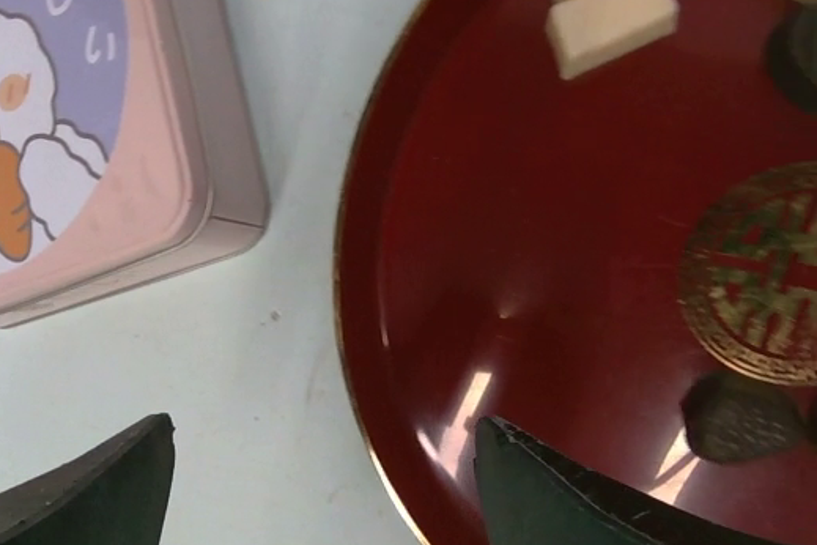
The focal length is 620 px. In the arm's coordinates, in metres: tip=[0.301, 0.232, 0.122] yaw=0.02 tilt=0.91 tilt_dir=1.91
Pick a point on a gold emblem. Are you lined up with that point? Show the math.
Gold emblem: pixel (761, 276)
Going straight down, the gripper lands at: (420, 391)
Gap right in the image ≈ 0.112 m
Gap up in the image ≈ 0.040 m
Image right, in the arm's axes = (cos(yaw), sin(yaw)) = (cos(0.02), sin(0.02)) = (1.000, 0.020)
Image up, in the arm's axes = (-sin(yaw), cos(yaw)) = (-0.020, 1.000)
Move = gap right × image right + gap up × image up = 0.112 × (1.000, 0.020) + 0.040 × (-0.020, 1.000) = (0.111, 0.042) m
Target = tip + move = (0.301, 0.232) + (0.111, 0.042) = (0.412, 0.274) m
Length of the move = √(0.111² + 0.042²) = 0.119 m
Lined up (within 0.02 m)? 0.119 ≥ 0.02, so no
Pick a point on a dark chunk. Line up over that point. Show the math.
Dark chunk: pixel (745, 418)
Going straight down, the gripper lands at: (420, 391)
Gap right in the image ≈ 0.106 m
Gap up in the image ≈ -0.004 m
Image right, in the arm's axes = (cos(yaw), sin(yaw)) = (cos(0.02), sin(0.02)) = (1.000, 0.020)
Image up, in the arm's axes = (-sin(yaw), cos(yaw)) = (-0.020, 1.000)
Move = gap right × image right + gap up × image up = 0.106 × (1.000, 0.020) + (-0.004) × (-0.020, 1.000) = (0.106, -0.002) m
Target = tip + move = (0.301, 0.232) + (0.106, -0.002) = (0.407, 0.230) m
Length of the move = √(0.106² + (-0.002)²) = 0.106 m
Lined up to begin with (within 0.02 m)? 0.106 ≥ 0.02, so no
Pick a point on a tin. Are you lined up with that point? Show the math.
Tin: pixel (5, 134)
Going straight down, the gripper lands at: (420, 391)
Gap right in the image ≈ -0.146 m
Gap up in the image ≈ 0.100 m
Image right, in the arm's axes = (cos(yaw), sin(yaw)) = (cos(0.02), sin(0.02)) = (1.000, 0.020)
Image up, in the arm's axes = (-sin(yaw), cos(yaw)) = (-0.020, 1.000)
Move = gap right × image right + gap up × image up = -0.146 × (1.000, 0.020) + 0.100 × (-0.020, 1.000) = (-0.148, 0.097) m
Target = tip + move = (0.301, 0.232) + (-0.148, 0.097) = (0.153, 0.329) m
Length of the move = √((-0.148)² + 0.097²) = 0.177 m
Lined up (within 0.02 m)? 0.177 ≥ 0.02, so no
